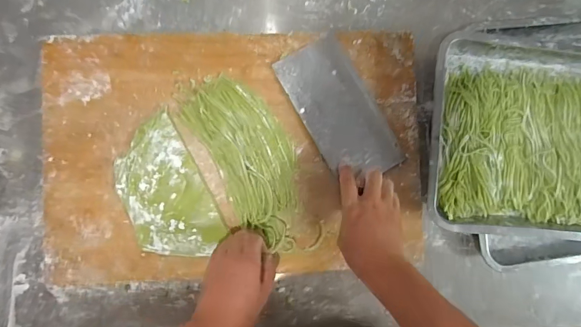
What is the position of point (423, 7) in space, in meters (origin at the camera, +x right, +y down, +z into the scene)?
(0.230, -0.269, 0.620)

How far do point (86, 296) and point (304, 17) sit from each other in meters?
0.554

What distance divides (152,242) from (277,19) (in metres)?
0.400

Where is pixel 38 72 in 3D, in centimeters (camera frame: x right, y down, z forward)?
(-38.8, -14.5, 61.6)

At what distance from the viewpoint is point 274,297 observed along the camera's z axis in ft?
2.051

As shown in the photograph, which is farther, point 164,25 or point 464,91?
point 164,25

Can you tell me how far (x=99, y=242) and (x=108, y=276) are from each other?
0.052 meters

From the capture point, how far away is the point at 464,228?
53.8cm

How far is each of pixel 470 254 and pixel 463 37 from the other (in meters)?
0.348

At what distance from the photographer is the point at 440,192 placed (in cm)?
55.3

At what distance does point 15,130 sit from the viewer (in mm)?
623

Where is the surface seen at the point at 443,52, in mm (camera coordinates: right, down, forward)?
(229, -165, 537)

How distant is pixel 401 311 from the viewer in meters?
0.434

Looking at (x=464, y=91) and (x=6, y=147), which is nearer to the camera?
(x=464, y=91)

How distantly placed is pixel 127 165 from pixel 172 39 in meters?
0.204

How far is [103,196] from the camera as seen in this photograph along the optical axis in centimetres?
59.4

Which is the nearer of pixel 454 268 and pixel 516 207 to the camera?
pixel 516 207

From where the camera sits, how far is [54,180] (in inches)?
23.62

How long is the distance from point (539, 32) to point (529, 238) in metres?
0.354

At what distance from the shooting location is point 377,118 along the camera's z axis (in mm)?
587

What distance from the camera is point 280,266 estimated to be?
0.603m
